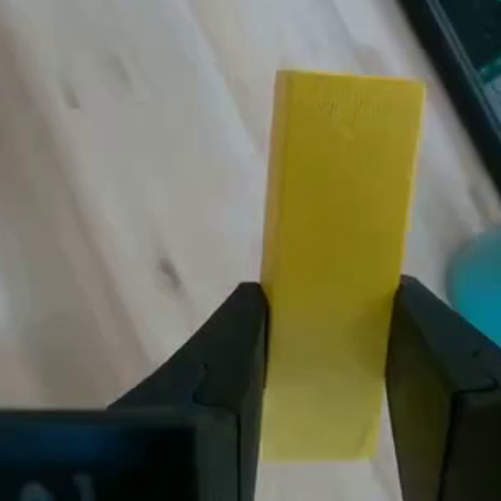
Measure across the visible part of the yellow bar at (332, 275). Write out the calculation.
Physical size ≈ 7.3 cm
Edges: (315, 460), (351, 75)
Apparent size = √((351 - 315)² + (460 - 75)²) = 387 px
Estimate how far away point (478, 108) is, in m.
0.404
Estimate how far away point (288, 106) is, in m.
0.089
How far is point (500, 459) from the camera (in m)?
0.051
